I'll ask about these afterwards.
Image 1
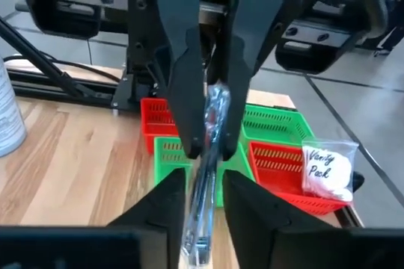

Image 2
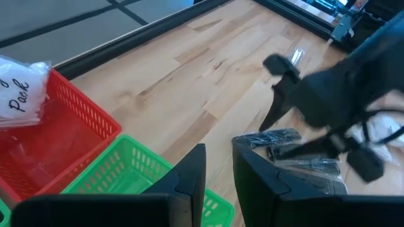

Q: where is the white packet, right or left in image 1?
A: right
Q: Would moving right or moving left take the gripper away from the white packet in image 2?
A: right
